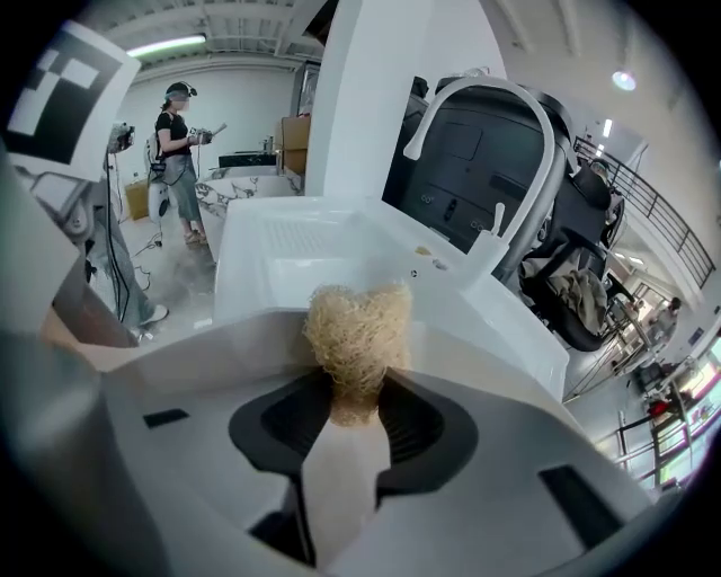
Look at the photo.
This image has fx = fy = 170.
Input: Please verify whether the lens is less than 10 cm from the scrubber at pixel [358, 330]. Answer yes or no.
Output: yes
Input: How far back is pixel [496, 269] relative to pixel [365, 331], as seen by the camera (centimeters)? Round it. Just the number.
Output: 43
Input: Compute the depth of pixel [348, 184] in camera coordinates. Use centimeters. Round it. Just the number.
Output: 52
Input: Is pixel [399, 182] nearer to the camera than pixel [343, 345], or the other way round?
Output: pixel [343, 345]
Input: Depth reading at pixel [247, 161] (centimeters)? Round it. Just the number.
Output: 105
